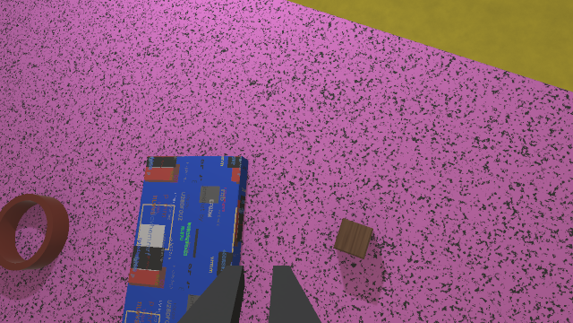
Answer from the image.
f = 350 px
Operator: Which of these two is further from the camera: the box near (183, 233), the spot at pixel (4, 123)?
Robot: the spot at pixel (4, 123)
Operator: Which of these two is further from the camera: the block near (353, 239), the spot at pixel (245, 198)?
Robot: the spot at pixel (245, 198)
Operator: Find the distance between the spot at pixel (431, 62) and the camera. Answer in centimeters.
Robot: 38.3 centimeters
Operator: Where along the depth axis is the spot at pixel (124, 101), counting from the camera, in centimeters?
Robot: 46.9 centimeters
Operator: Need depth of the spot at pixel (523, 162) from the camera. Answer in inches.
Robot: 13.3 inches
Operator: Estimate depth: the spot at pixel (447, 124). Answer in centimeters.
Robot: 36.4 centimeters
